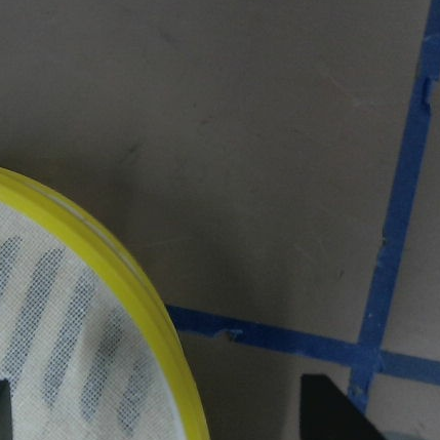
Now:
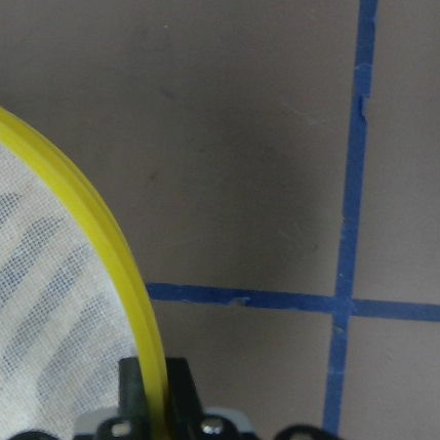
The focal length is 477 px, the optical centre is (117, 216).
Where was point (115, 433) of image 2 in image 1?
on the gripper
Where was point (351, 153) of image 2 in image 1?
[404, 152]
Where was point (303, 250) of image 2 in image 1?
[323, 276]
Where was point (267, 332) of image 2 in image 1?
[261, 382]
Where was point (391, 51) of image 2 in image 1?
out of view
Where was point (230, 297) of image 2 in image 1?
[217, 328]
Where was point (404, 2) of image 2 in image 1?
out of view
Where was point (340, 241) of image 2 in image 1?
[374, 270]
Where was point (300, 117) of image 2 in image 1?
[342, 94]
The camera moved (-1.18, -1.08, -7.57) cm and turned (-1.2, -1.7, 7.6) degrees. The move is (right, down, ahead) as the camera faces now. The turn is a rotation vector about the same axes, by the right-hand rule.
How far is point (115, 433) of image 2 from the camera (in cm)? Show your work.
Match in image 1: it moves with the camera, so can't triangulate
Depth by eye ≈ 11.2 cm
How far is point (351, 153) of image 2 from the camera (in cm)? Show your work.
Match in image 1: (404, 152)
Lens distortion: small
With the camera's turn undone = (404, 152) rotated by (1.2, 1.7, -7.6) degrees = (413, 101)
Parallax in x = 413 − 351 = 62 px
Pixels from centre = 413 − 117 = 296 px
Depth = (focal length × move right − pixels from centre × move ahead) ÷ parallax = (477 × (-1.18) − 296 × (-7.57)) ÷ 62 = (-562.86 − (-2240.72)) ÷ 62 = 1677.86 ÷ 62 = 27.1 cm
